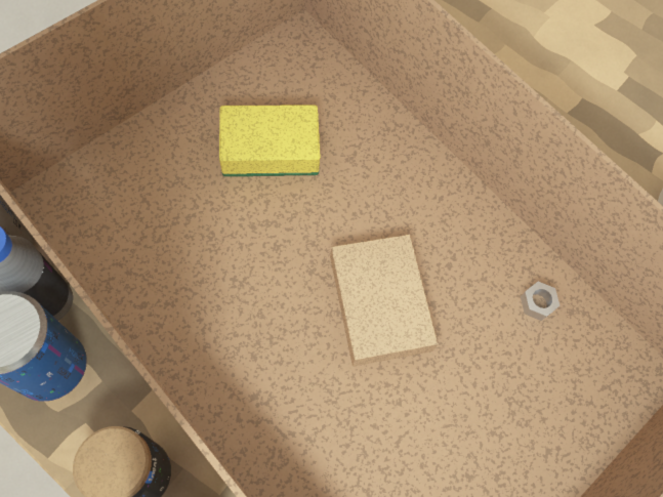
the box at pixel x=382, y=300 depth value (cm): 66.2
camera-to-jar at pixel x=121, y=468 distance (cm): 53.0
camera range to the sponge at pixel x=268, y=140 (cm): 71.4
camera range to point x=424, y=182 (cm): 74.7
